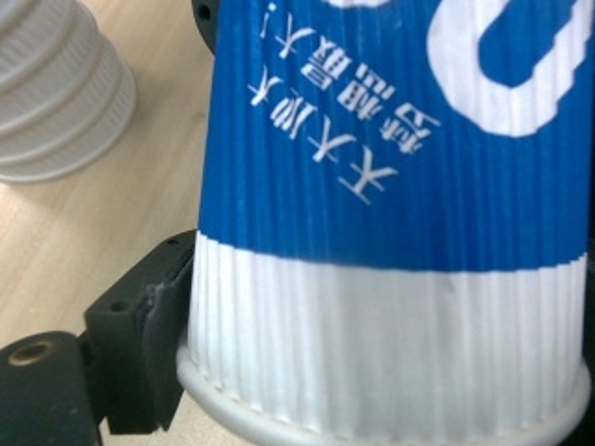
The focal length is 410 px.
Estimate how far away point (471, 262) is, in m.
0.052
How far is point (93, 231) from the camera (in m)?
0.161
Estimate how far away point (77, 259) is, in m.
0.157
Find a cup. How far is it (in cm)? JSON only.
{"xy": [385, 231], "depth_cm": 5.2}
